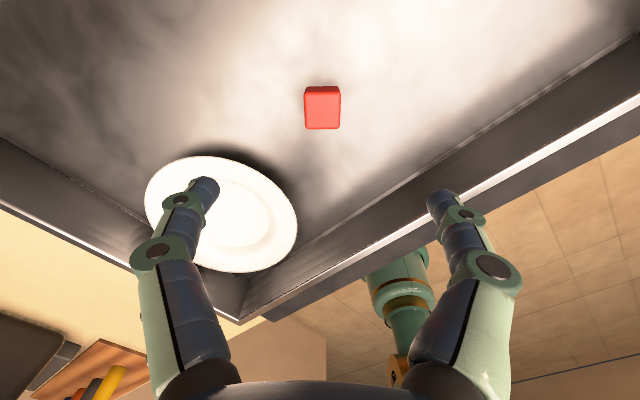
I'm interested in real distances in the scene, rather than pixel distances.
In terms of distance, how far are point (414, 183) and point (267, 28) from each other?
0.182 m

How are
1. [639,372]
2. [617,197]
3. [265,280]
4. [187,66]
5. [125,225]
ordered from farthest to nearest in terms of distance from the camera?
[639,372] > [617,197] > [265,280] > [125,225] > [187,66]

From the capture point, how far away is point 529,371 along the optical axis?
270.4 centimetres

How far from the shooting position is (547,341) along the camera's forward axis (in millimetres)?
2306

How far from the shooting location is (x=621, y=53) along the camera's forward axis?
16.9 centimetres

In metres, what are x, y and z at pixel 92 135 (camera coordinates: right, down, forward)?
(-0.212, -0.060, 0.221)

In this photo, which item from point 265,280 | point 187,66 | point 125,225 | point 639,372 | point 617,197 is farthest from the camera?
point 639,372

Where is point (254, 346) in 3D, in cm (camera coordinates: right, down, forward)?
(-46.4, 103.7, 167.5)

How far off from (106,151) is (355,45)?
0.250 m

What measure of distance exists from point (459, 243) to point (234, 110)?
0.202 metres

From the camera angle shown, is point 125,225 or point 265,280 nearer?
point 125,225

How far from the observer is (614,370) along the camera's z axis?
97.74 inches

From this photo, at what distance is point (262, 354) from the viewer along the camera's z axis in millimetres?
1687

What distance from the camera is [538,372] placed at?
271.7 centimetres

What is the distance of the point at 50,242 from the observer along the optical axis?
316 millimetres

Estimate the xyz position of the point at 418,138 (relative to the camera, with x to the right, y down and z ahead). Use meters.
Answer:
(0.091, -0.057, 0.218)

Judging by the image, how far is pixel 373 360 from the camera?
2.594m

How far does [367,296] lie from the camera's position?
1925 mm

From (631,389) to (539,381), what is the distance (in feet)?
2.352

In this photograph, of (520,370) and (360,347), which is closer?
(360,347)

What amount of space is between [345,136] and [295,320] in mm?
2209

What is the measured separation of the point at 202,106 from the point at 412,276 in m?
0.612
